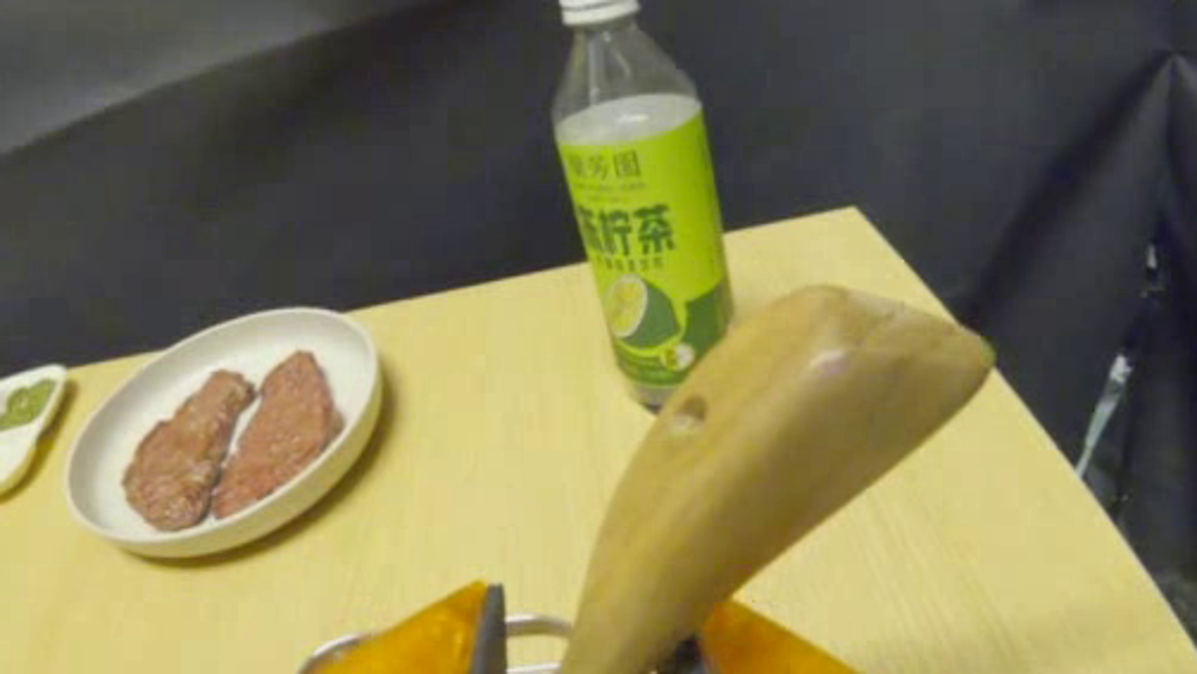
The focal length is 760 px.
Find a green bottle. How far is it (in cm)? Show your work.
Position in the image: (629, 127)
Endpoints: (573, 198), (713, 170)
Size in pixels = sqrt((713 - 573)^2 + (198 - 170)^2) = 143 px
Actual size: about 5.7 cm
Distance = focal length * actual size / size in pixels = 760 * 5.7 / 143 = 30.3 cm
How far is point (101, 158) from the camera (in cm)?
56.7
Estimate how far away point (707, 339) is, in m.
0.326
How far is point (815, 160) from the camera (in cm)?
59.6
